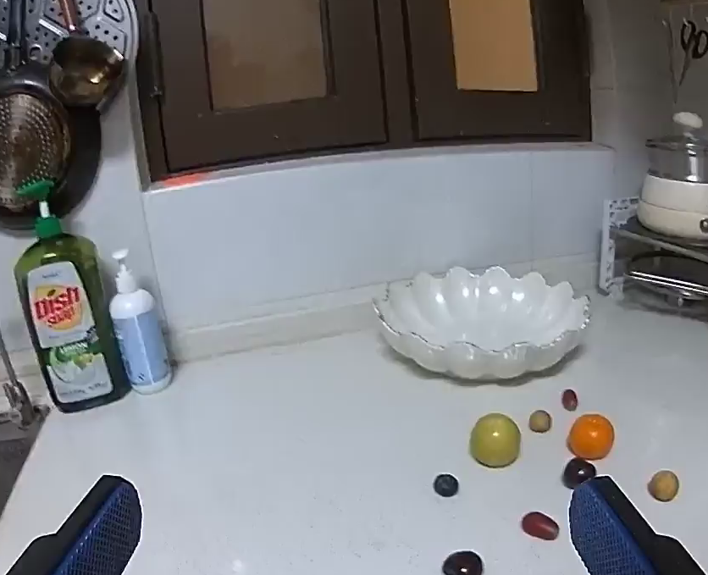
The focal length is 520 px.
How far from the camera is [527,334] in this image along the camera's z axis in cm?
69.5

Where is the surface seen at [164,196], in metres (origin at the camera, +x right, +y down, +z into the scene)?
(-0.258, -0.129, 0.676)

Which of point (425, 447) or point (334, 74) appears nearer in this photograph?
point (425, 447)

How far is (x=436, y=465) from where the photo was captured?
0.463 m

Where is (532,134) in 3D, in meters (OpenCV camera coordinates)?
(0.313, -0.275, 0.858)

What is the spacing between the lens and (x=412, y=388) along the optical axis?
0.608 meters

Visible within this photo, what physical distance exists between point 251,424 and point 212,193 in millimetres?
323

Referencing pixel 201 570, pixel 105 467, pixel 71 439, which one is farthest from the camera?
pixel 71 439

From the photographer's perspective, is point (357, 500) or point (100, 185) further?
point (100, 185)

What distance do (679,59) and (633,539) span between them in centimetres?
89.6

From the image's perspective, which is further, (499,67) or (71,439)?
(499,67)

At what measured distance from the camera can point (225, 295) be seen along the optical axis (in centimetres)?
73.9

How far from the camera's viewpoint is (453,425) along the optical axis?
52.4 cm

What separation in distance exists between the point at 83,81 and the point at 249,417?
465 mm

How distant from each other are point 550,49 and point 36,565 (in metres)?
0.981

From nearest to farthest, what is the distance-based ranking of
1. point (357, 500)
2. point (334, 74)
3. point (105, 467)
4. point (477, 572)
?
point (477, 572), point (357, 500), point (105, 467), point (334, 74)

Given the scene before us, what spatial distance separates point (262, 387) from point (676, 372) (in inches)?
21.02

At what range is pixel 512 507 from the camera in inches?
15.58

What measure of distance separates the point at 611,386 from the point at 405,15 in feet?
2.045

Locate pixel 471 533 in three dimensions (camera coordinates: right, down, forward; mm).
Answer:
(94, 194, 374)

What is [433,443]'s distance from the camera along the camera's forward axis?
49.8 centimetres

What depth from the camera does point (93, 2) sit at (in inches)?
22.10

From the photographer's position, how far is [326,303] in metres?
0.770
